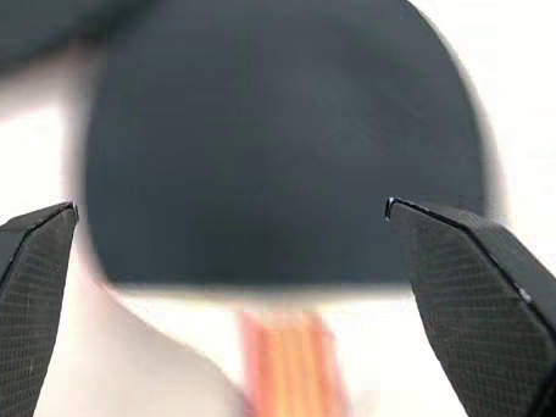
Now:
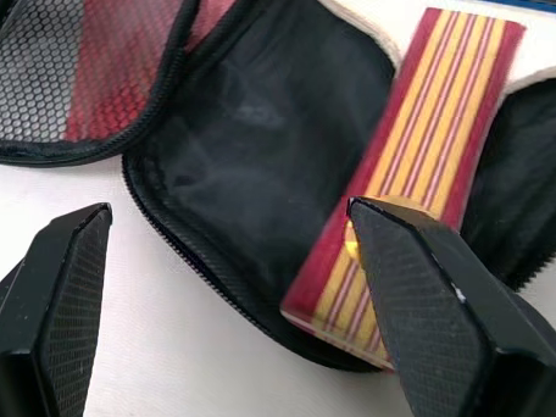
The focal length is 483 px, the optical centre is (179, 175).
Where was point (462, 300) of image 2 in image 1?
on the gripper
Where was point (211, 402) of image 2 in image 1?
out of view
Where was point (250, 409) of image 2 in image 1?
out of view
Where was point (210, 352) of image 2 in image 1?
out of view
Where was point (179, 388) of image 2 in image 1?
out of view
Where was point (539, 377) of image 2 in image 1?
on the gripper
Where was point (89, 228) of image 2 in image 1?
on the gripper
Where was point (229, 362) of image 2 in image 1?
out of view
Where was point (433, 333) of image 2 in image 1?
on the gripper
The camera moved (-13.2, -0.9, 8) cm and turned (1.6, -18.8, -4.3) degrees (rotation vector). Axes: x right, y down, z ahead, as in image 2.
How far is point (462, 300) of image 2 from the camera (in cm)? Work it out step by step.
Same point in image 1: it moves with the camera, so can't triangulate
Depth by eye ≈ 6.6 cm
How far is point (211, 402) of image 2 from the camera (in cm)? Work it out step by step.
Same point in image 1: out of view, so can't triangulate
Depth by eye ≈ 13.3 cm
